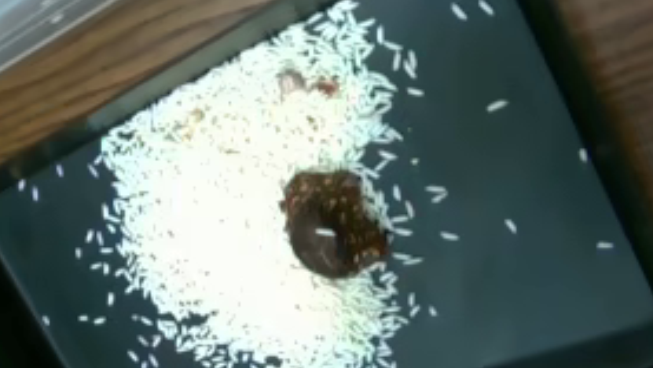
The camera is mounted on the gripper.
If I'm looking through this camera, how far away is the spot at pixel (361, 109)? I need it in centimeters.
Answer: 28.6 centimeters.
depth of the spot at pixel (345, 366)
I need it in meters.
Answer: 0.321 meters.
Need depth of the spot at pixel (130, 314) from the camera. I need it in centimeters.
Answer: 33.7 centimeters.
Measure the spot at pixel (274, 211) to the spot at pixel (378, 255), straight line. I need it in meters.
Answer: 0.043 meters.
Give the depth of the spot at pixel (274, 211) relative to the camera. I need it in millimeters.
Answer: 304 millimeters.
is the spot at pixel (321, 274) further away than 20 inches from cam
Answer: No.
